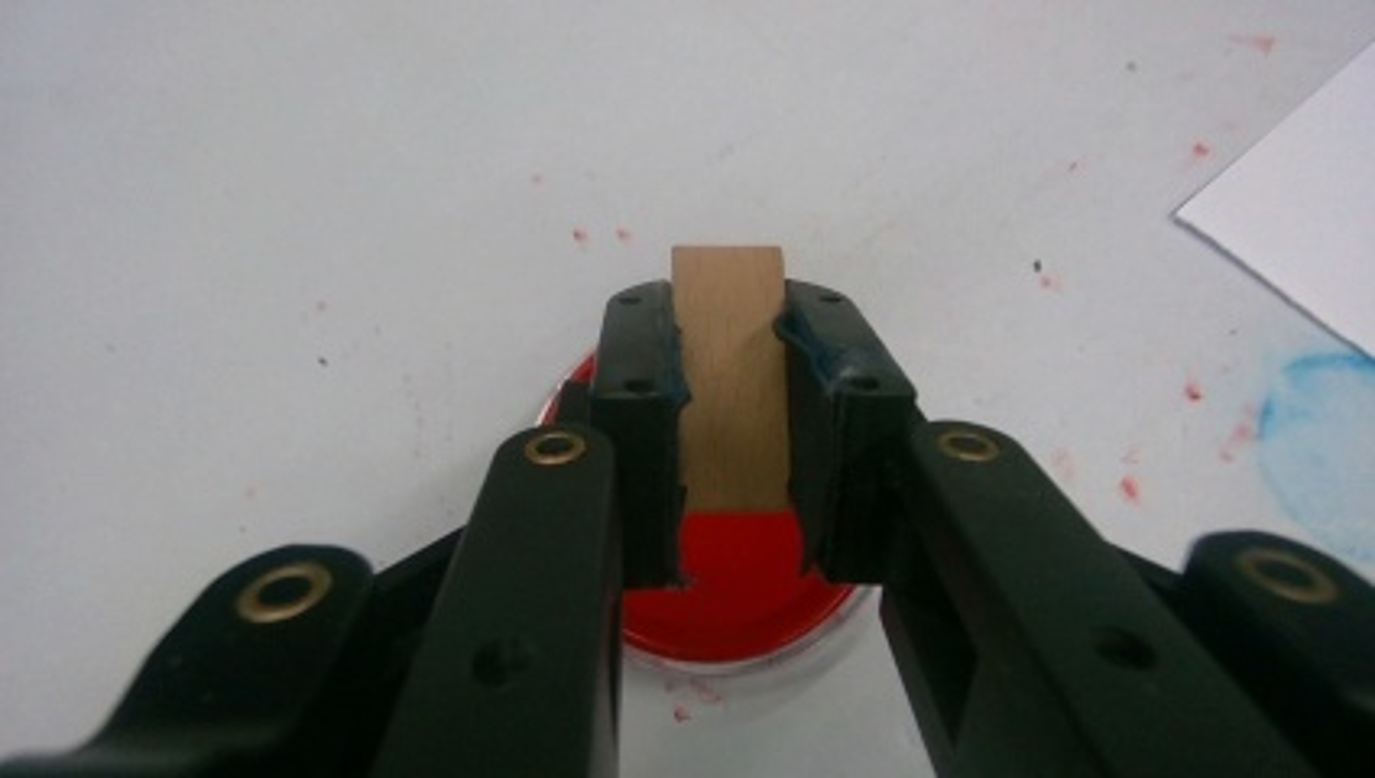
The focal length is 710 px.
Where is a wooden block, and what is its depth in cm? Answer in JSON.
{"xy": [728, 280], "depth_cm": 11.0}
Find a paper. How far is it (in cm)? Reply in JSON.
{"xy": [1285, 209], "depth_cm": 17.9}
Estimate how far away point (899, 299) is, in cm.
17.7
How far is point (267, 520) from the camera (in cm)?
16.6
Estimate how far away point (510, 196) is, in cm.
19.7
